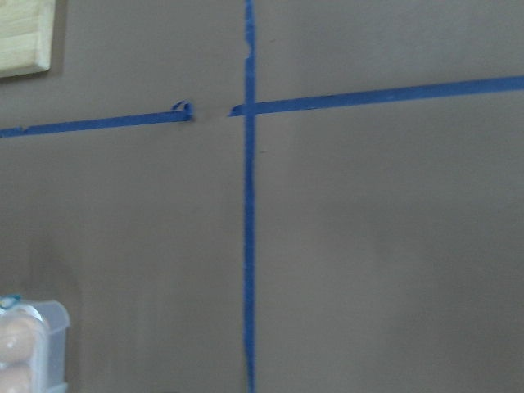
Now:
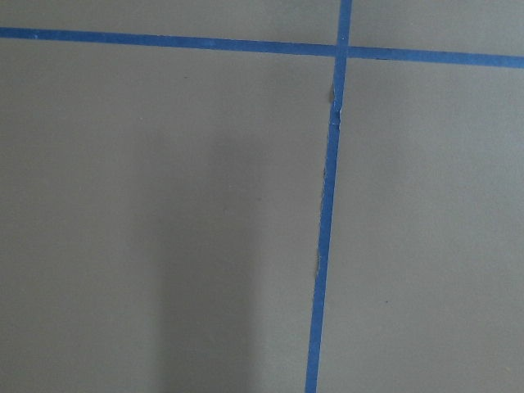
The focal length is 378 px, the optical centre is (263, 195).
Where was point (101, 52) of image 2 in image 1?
[488, 106]
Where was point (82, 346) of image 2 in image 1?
out of view
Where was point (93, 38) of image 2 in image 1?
[472, 88]
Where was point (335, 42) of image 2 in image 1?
out of view
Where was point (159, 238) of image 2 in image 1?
out of view
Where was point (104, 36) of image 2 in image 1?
[488, 84]
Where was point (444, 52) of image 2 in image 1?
out of view
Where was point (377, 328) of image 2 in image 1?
out of view
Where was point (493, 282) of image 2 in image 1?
out of view
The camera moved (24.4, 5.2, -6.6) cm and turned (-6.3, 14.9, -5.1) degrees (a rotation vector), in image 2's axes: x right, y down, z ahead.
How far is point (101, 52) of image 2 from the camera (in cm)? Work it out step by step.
Match in image 1: (488, 106)
Lens distortion: small
Without the rotation = (488, 106) rotated by (6.3, -14.9, 5.1) degrees = (382, 88)
Disparity in x = 382 − 101 = 281 px
Pixels from centre = 382 − 263 = 119 px
Depth = (focal length × move right − pixels from centre × move ahead) / disparity = (378 × 24.4 − 119 × (-6.6)) / 281 = (9223.2 − (-785.4)) / 281 = 10008.6 / 281 = 35.6 cm
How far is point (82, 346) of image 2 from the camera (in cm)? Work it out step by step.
Match in image 1: out of view, so can't triangulate
Depth ≈ 36.0 cm
